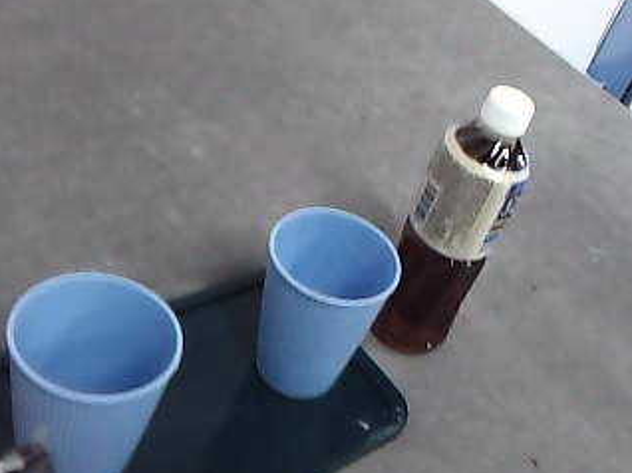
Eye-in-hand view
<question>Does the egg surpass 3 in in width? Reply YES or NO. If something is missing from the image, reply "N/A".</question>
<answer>N/A</answer>
<question>Locate the dark bottle with one point. If something is missing from the image, reply "N/A".</question>
<answer>462,221</answer>
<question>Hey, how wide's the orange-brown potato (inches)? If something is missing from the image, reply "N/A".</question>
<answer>N/A</answer>
